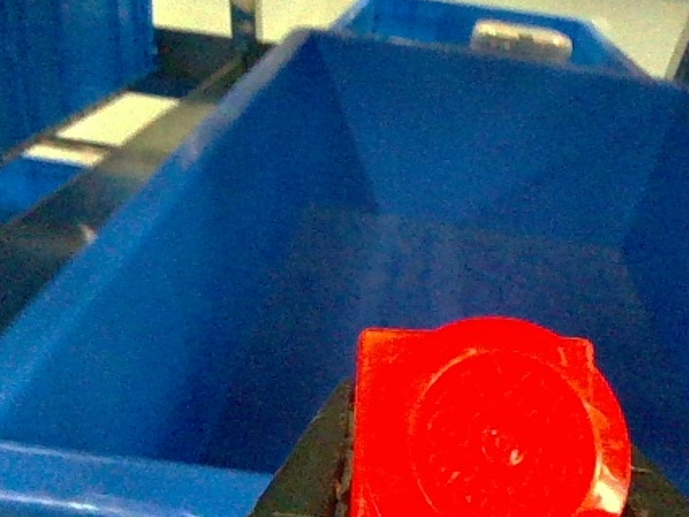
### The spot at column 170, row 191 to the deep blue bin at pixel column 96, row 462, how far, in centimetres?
It's about 15 centimetres.

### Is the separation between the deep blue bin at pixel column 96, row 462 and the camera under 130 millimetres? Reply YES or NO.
NO

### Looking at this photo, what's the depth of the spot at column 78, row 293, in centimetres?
23 centimetres.

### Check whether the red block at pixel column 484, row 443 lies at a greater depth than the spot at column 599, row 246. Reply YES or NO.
NO

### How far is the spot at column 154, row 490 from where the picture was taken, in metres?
The depth is 0.16 metres.

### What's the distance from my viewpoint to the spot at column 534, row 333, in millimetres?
I'd estimate 76 millimetres.

